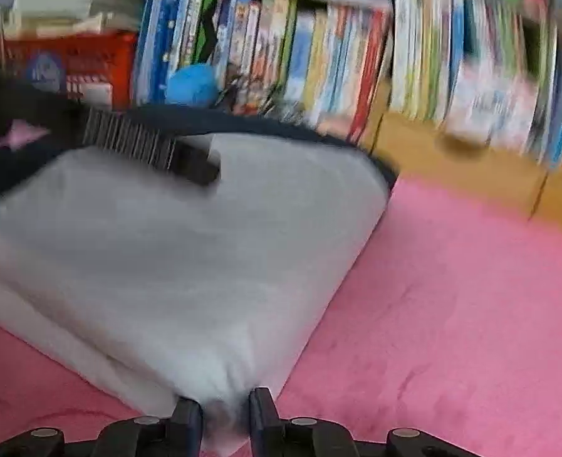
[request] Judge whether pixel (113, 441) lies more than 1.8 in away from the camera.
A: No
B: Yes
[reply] B
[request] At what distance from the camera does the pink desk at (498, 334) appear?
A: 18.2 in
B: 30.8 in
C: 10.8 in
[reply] C
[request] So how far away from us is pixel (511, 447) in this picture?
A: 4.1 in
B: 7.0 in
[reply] B
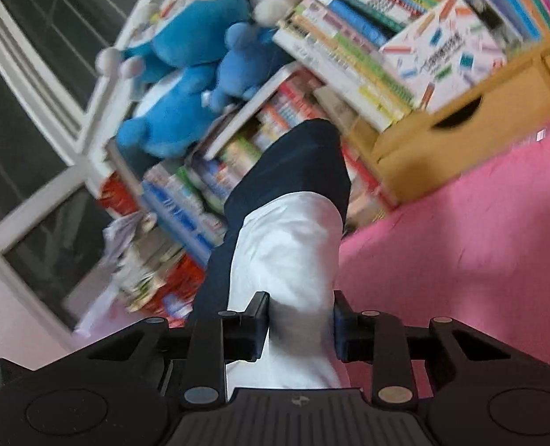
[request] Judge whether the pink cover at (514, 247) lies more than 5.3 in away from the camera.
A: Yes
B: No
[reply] A
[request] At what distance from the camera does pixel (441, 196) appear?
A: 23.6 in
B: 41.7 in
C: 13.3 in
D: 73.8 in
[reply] C
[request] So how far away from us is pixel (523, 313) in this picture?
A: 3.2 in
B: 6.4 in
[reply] B
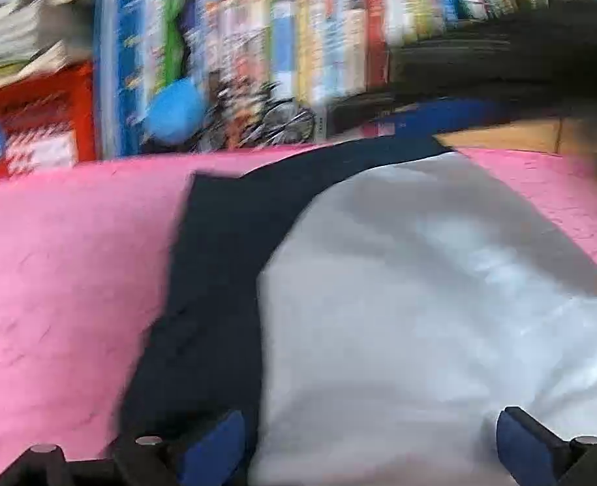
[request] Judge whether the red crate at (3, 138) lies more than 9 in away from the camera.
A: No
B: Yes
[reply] B
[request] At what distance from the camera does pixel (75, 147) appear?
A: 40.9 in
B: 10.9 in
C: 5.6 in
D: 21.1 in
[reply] D
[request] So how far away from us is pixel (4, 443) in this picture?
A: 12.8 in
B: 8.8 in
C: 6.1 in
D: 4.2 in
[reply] C
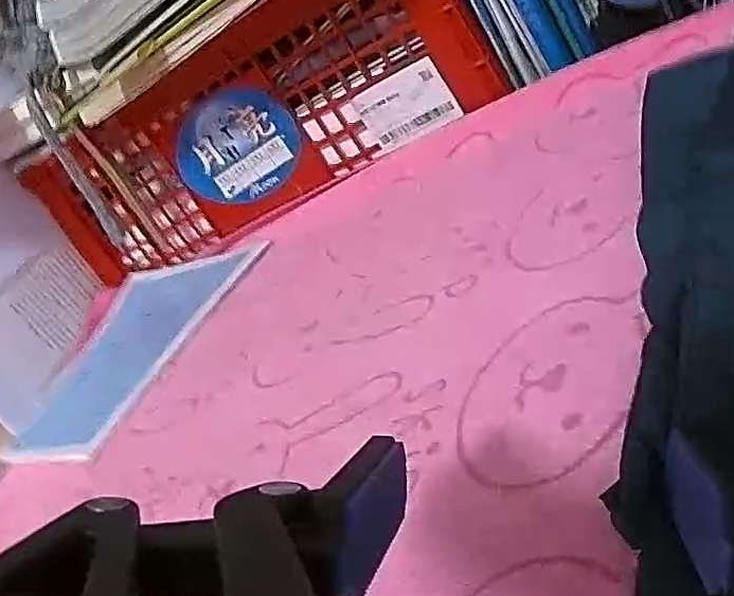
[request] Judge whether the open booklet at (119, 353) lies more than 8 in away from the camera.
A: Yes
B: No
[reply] A
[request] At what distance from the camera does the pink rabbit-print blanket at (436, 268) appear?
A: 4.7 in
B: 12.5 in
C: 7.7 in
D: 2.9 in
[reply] B
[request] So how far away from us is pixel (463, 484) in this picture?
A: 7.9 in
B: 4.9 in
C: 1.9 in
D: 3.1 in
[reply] A
